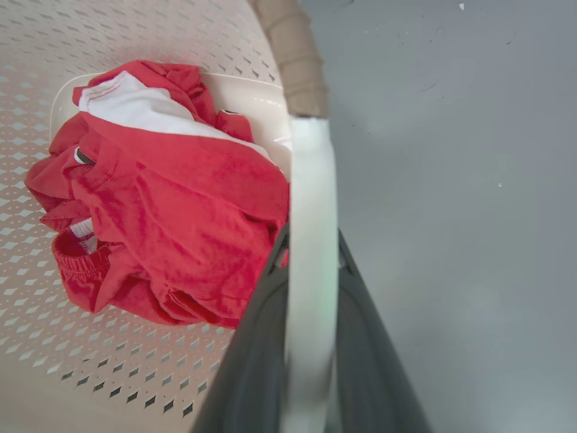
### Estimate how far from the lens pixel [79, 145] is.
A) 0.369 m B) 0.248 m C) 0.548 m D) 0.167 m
B

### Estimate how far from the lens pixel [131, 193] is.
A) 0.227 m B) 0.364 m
A

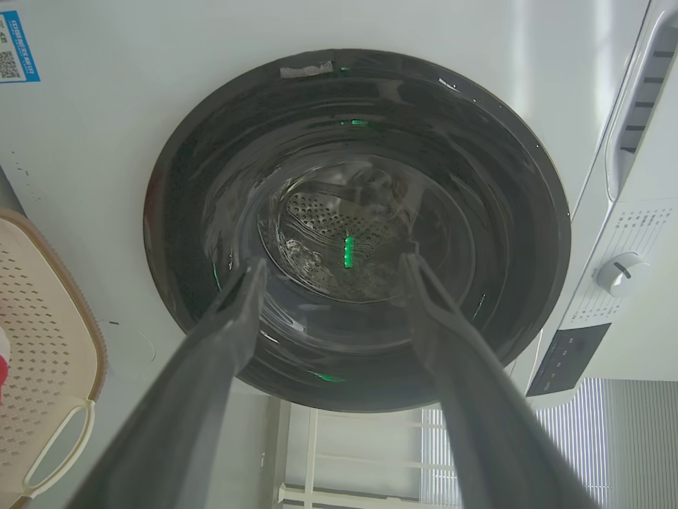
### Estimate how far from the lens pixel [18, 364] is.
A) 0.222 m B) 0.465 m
B

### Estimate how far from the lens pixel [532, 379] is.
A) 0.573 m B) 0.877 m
A

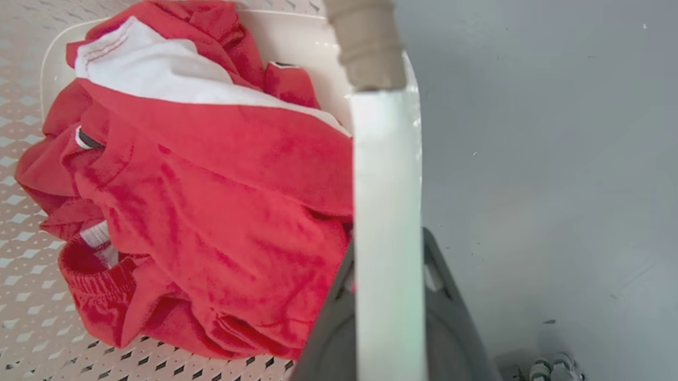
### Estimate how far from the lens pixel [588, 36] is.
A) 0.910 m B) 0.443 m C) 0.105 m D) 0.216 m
D

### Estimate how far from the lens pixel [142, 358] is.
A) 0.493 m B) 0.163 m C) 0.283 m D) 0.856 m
C

